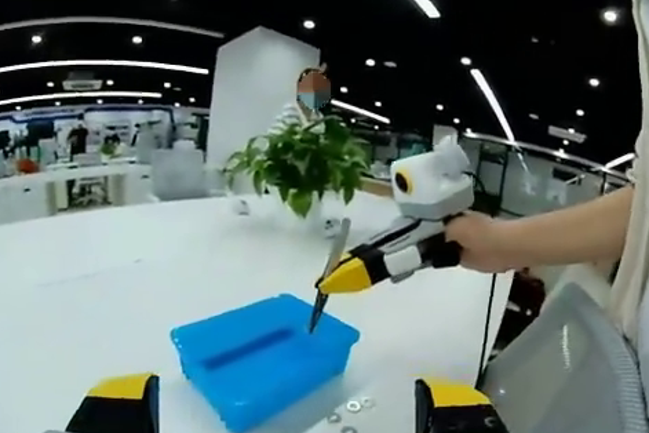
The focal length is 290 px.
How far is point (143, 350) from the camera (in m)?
0.298
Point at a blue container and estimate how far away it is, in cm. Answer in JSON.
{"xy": [254, 359], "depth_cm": 31.4}
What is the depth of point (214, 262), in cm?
57.8
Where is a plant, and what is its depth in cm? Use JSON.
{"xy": [316, 159], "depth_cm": 70.2}
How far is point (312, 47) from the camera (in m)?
2.837
